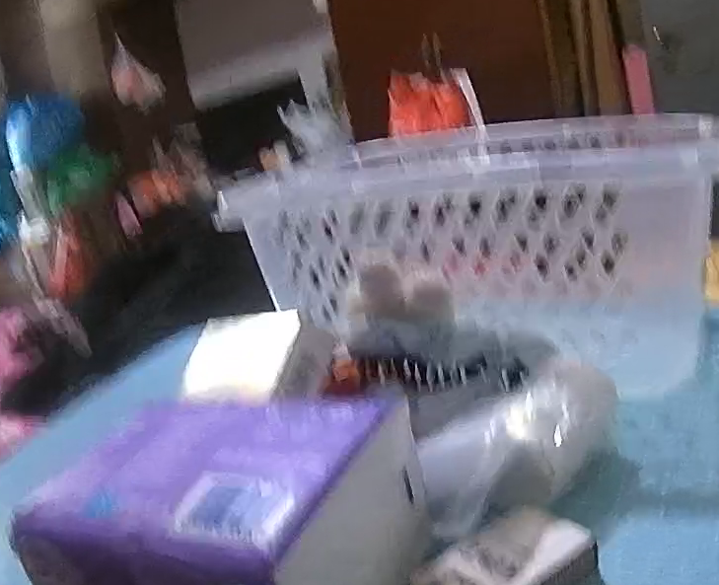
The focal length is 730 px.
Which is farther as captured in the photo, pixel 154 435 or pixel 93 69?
pixel 93 69

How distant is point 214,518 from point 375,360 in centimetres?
14.5

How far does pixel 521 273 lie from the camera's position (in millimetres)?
350

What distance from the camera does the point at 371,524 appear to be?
0.728ft

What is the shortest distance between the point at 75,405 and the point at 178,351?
105 mm

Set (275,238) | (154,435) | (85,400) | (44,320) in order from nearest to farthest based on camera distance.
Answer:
(154,435) < (275,238) < (85,400) < (44,320)

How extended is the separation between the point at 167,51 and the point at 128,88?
324 mm

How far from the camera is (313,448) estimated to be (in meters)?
0.225

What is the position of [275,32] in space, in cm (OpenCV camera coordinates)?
(-41.5, -119.9, 323.7)

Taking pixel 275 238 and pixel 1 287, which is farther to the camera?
pixel 1 287

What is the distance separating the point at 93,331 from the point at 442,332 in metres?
1.316

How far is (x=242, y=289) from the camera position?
1566 mm

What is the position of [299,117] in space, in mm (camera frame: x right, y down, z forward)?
(-262, -721, 2988)

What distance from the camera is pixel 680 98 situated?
2497 mm

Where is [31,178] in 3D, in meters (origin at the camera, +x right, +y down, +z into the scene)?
(-1.471, -0.551, 3.040)

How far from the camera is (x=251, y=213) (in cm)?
40.6

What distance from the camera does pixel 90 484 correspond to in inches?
9.33

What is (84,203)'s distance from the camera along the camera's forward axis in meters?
3.146

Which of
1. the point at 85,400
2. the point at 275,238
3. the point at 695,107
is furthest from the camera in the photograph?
the point at 695,107

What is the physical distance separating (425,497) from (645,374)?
15.2 cm

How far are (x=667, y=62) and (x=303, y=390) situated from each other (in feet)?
8.547

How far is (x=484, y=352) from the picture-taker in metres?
0.323

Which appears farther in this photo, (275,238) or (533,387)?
(275,238)
